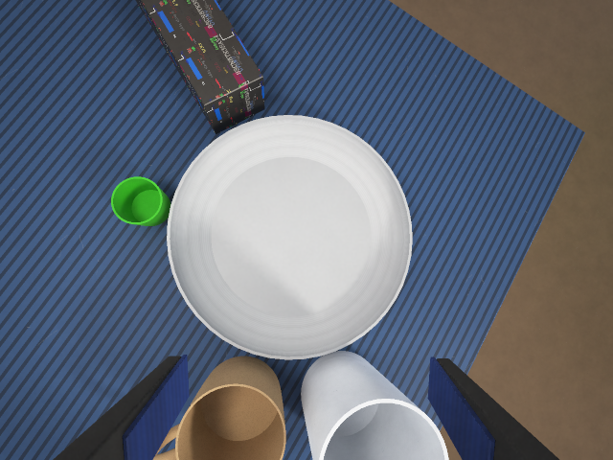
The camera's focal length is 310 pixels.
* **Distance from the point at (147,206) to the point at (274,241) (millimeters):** 145
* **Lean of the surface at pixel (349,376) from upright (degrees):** 1
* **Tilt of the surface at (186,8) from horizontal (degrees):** 0
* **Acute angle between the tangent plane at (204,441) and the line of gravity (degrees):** 1
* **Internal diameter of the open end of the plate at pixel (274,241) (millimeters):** 257
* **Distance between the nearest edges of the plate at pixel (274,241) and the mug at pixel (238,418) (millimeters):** 10
